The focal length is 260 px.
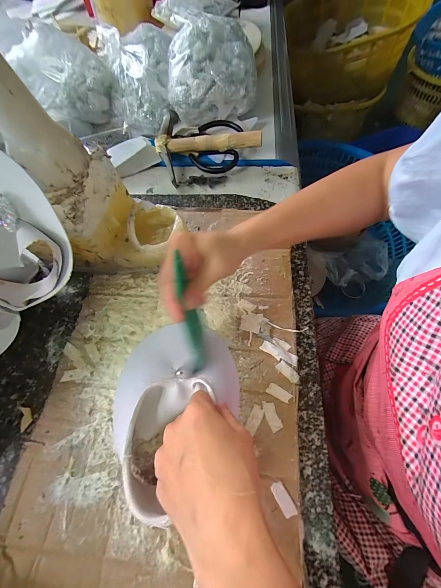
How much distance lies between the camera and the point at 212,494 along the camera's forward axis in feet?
0.502

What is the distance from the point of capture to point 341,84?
1.231 meters

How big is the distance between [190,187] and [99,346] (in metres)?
0.302

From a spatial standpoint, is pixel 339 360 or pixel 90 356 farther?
pixel 339 360

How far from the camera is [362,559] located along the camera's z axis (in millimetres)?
289

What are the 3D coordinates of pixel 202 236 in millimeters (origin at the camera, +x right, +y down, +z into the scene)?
(-16, -53, 242)

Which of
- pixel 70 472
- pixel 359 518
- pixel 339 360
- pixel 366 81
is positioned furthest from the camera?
pixel 366 81

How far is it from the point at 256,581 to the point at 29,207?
0.326m

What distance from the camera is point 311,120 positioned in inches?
51.22

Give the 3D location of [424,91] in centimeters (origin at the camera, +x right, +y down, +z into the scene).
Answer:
(104.5, -103.6, 134.6)

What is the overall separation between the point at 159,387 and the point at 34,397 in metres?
0.150

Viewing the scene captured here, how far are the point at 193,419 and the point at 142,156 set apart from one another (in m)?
0.450

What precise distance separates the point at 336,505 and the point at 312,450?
0.129 metres

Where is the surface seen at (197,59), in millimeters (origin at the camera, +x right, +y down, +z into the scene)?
(-38, -391, 438)

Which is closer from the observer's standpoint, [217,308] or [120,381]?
[120,381]

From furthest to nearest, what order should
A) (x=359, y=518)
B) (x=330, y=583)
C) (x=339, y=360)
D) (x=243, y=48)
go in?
1. (x=243, y=48)
2. (x=339, y=360)
3. (x=359, y=518)
4. (x=330, y=583)

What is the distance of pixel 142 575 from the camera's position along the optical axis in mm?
222

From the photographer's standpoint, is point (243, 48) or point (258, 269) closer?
point (258, 269)

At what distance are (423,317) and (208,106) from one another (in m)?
0.468

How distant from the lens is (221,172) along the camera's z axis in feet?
1.501

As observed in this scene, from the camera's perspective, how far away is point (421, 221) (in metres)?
0.251

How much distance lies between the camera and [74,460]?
10.34 inches

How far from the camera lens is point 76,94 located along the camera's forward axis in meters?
0.451
